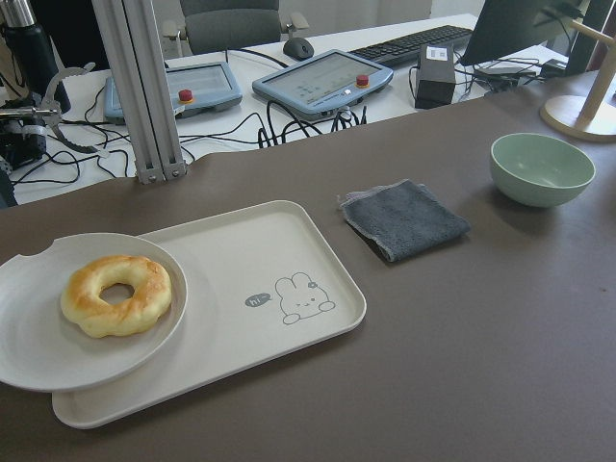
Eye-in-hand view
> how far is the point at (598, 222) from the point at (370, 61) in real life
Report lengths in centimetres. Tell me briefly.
Approximately 70.6 centimeters.
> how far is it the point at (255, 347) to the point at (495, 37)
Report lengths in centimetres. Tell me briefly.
Estimated: 77.5 centimeters.
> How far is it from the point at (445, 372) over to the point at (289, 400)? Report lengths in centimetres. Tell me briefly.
16.6 centimeters
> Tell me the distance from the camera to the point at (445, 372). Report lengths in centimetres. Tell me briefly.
Depth: 46.7 centimeters.
